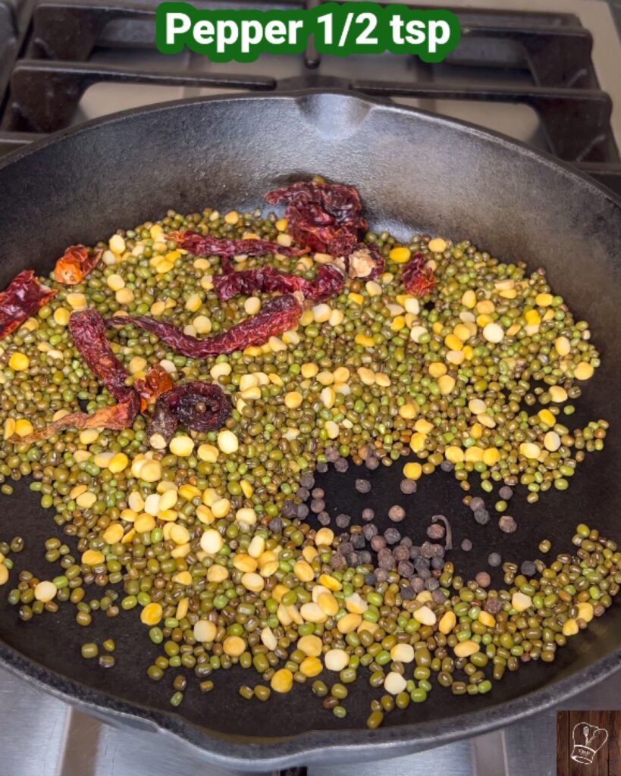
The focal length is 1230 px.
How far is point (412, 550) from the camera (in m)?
0.429
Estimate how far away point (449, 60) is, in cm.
55.3
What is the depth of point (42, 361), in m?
0.461
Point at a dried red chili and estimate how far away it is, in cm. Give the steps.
Pixel: (226, 340)
Endpoints: (108, 324), (297, 321)
Size in the image = sqrt((297 - 108)**2 + (324 - 321)**2) = 189 px
True size ~ 7.2 cm
Distance = focal length * true size / size in the image = 1230 * 7.2 / 189 = 46.9 cm
